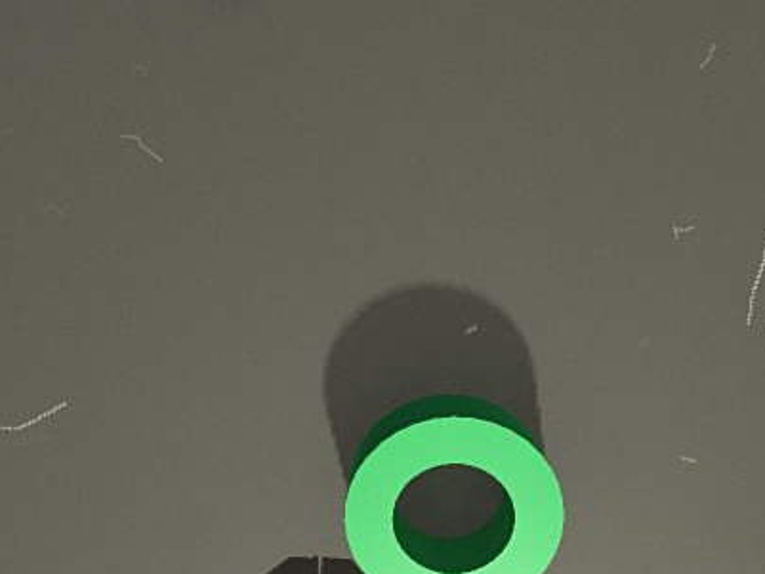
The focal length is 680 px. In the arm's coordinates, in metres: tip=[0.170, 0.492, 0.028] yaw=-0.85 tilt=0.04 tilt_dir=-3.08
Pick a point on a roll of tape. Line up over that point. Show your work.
Roll of tape: at (474, 555)
Spot straight below the gripper: (344, 436)
Offset right in the picture ≈ 0.037 m
Offset up in the picture ≈ -0.029 m
Picture right, in the arm's axes = (cos(yaw), sin(yaw)) = (cos(-0.85), sin(-0.85)) = (0.660, -0.751)
Picture up, in the arm's axes = (-sin(yaw), cos(yaw)) = (0.751, 0.660)
Move = offset right × picture right + offset up × picture up = 0.037 × (0.660, -0.751) + (-0.029) × (0.751, 0.660) = (0.003, -0.047) m
Target = tip + move = (0.170, 0.492) + (0.003, -0.047) = (0.173, 0.445) m
Length of the move = √(0.003² + (-0.047)²) = 0.047 m
Lined up before the move (within 0.02 m)? 0.047 ≥ 0.02, so no
